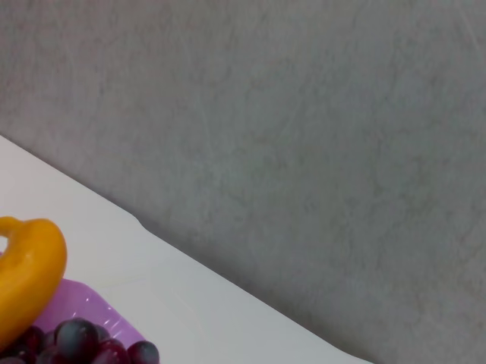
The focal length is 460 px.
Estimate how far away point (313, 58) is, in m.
0.60
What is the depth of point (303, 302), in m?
0.61
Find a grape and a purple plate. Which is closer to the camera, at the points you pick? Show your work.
Grape: pixel (77, 340), depth ≈ 21.0 cm
Purple plate: pixel (74, 299), depth ≈ 30.7 cm
Compare the depths: 21.0 < 30.7
Answer: grape
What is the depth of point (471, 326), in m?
0.52
